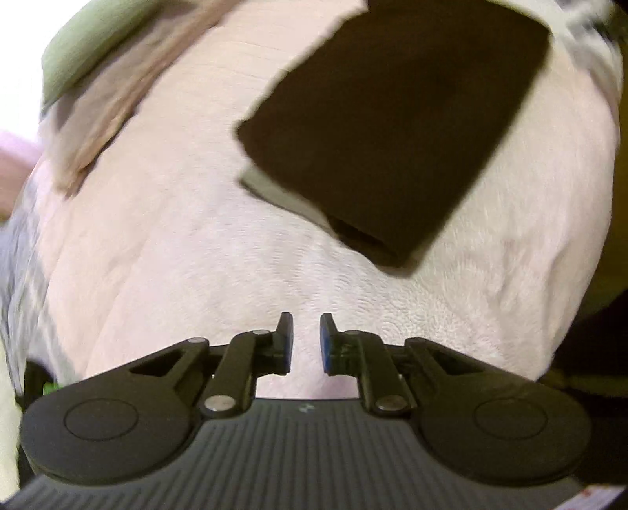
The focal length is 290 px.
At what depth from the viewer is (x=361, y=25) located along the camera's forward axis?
30.9cm

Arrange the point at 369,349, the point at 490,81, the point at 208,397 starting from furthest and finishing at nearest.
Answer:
the point at 490,81 > the point at 369,349 > the point at 208,397

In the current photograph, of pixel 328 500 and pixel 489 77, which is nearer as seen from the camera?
pixel 328 500

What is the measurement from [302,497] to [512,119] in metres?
0.303

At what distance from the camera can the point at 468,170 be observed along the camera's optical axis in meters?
0.207

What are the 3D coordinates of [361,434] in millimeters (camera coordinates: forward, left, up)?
(53, -10, -37)

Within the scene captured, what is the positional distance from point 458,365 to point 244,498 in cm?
7.0

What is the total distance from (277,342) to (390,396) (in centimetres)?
5.3

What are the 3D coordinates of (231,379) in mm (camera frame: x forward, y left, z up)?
(73, 22, -32)

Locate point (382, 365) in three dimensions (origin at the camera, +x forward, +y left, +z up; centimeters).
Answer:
(8.2, -2.0, -3.1)

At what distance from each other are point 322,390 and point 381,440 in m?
0.156

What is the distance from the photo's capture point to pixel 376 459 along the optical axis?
1.80 inches

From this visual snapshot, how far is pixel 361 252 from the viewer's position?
225 mm

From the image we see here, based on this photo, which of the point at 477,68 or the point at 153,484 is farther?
the point at 477,68

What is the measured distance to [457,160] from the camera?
0.695 ft

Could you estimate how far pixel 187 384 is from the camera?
7.1 centimetres

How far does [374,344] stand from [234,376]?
0.159 ft

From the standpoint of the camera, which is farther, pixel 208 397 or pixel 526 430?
pixel 208 397

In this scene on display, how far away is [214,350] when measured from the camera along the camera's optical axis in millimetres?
94

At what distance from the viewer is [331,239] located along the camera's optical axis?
9.33 inches

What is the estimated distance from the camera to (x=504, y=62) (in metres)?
0.218

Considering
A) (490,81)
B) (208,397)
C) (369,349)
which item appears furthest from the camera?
(490,81)

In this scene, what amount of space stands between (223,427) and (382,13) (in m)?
0.484
